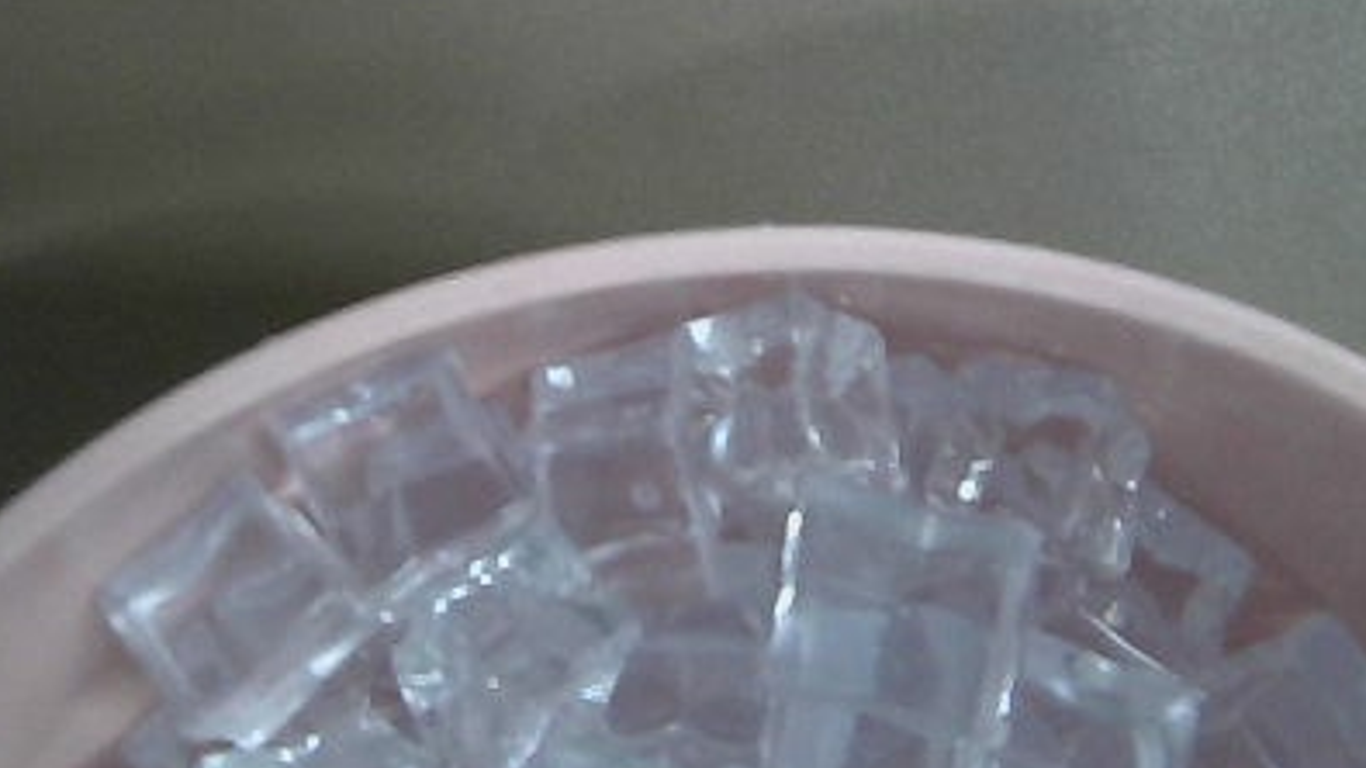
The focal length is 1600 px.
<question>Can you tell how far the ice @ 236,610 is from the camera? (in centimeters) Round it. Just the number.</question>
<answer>18</answer>
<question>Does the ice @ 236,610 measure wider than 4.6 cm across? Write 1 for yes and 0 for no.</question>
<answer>0</answer>
